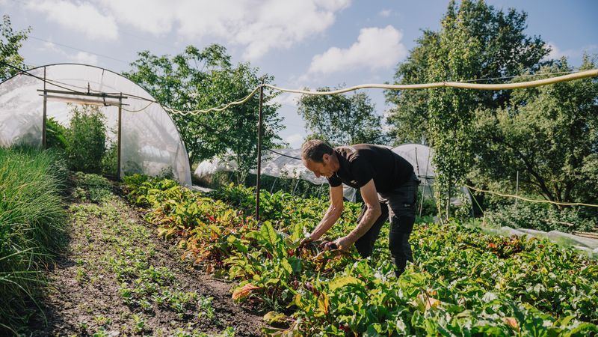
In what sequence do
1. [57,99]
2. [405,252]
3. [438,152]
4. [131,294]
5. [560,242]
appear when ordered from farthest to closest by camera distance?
[438,152], [57,99], [560,242], [405,252], [131,294]

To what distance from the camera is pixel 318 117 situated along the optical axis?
2947cm

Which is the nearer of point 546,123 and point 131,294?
point 131,294

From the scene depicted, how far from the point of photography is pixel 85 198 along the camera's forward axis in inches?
259

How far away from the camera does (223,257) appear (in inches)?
158

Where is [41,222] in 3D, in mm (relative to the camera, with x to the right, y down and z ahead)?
(-2530, 532, 3793)

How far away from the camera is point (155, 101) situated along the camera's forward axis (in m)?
10.9

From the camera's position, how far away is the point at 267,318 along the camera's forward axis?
9.15ft

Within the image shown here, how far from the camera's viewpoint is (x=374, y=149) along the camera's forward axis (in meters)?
3.49

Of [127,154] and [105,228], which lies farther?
[127,154]

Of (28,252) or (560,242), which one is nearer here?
(28,252)

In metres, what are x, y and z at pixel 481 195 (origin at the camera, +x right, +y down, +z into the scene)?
(9.77, 1.43, 20.73)

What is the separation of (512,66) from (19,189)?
1097 inches

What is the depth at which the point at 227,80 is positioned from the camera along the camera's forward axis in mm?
17453

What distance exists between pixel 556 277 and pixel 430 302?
2083mm

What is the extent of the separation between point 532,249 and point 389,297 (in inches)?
200

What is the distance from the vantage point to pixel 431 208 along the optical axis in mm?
15391

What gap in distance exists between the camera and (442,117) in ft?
40.2

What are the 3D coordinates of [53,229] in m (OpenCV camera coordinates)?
(-2.61, 0.65, 4.10)

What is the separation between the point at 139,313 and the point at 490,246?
5224mm

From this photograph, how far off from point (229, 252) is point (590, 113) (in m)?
18.0

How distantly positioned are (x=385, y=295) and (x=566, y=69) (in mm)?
21186

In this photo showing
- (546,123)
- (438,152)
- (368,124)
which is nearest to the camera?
(438,152)
